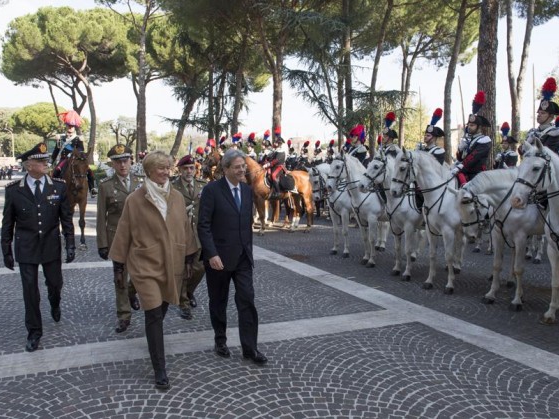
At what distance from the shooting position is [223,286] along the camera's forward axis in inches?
172

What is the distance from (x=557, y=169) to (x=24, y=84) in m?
40.2

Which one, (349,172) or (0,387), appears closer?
(0,387)

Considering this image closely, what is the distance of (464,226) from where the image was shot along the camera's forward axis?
7349mm

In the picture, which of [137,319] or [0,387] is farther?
[137,319]

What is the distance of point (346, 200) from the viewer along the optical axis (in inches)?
406

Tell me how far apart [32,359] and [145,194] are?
1.97m

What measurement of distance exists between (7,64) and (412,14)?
1110 inches

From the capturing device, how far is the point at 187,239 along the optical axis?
424 centimetres

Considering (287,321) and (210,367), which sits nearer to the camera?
(210,367)

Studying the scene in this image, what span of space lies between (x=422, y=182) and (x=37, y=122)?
218ft

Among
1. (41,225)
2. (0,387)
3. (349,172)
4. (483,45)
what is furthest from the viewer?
(483,45)

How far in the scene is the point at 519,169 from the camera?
5312mm

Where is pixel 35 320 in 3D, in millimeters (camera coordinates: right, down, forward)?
(-2371, 1079, 4633)

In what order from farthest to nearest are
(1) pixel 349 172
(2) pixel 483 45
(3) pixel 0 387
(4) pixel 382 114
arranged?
(4) pixel 382 114, (2) pixel 483 45, (1) pixel 349 172, (3) pixel 0 387

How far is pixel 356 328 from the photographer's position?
5.36 m

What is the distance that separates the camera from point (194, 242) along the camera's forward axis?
4.34m

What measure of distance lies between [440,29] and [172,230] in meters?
26.5

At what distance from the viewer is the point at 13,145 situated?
235ft

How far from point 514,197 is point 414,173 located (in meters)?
2.21

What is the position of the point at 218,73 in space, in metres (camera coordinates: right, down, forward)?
(-3.30, -7.36, 25.90)

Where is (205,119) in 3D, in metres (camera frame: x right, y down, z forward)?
(-3.91, -4.75, 25.27)

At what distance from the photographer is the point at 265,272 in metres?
8.35
